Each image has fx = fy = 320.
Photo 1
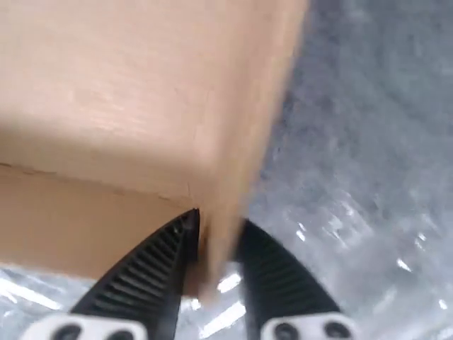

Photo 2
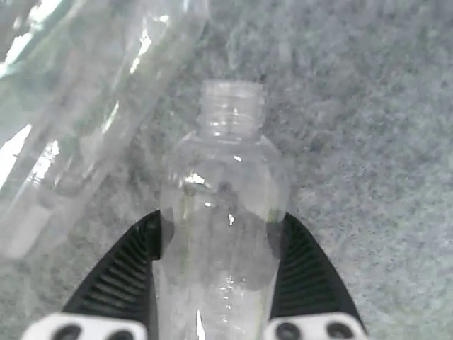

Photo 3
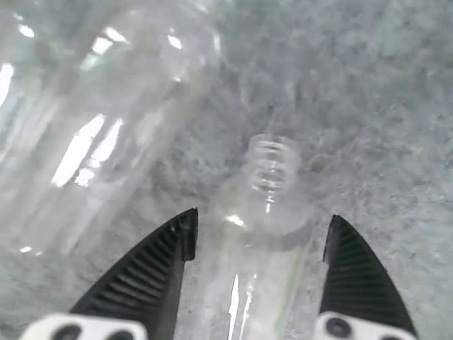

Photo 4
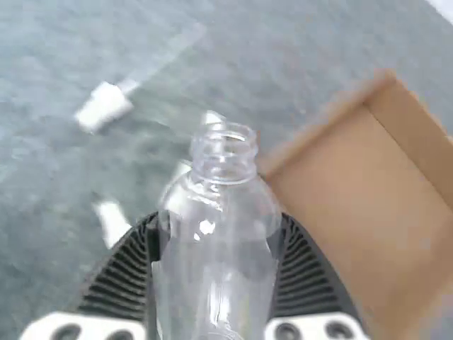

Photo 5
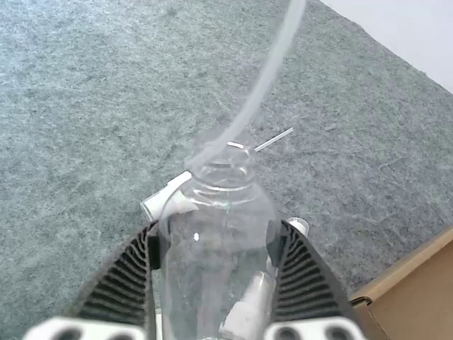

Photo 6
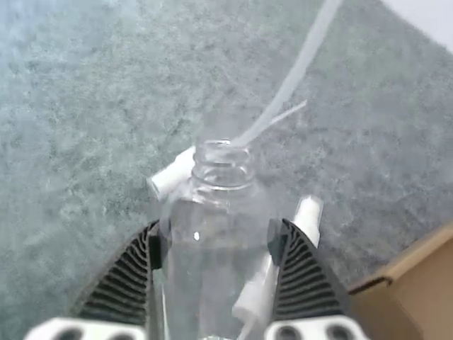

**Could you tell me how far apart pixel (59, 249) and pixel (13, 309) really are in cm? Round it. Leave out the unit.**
4

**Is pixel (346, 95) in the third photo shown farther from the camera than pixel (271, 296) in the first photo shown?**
Yes.

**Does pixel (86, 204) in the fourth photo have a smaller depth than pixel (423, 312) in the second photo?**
No.

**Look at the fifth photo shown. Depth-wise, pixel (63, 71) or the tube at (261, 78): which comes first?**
pixel (63, 71)

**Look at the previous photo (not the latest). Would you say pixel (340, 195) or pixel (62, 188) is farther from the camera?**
pixel (340, 195)

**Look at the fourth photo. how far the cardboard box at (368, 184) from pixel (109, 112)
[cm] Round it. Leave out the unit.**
28

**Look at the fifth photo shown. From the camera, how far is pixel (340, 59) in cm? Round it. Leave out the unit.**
46

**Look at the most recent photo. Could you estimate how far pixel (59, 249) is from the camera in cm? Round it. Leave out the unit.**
19

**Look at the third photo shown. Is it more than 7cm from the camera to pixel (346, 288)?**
Yes.

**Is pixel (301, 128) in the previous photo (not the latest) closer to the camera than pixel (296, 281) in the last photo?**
No.

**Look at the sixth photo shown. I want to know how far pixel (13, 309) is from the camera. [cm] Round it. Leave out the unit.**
17

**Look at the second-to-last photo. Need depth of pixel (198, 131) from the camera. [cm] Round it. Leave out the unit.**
33

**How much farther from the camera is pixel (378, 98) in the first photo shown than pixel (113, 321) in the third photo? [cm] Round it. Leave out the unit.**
5

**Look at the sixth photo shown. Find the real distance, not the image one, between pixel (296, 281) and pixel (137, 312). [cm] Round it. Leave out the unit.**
4

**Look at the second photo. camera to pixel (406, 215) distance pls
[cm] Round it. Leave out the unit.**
13

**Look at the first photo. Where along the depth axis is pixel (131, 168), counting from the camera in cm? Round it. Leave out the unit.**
15

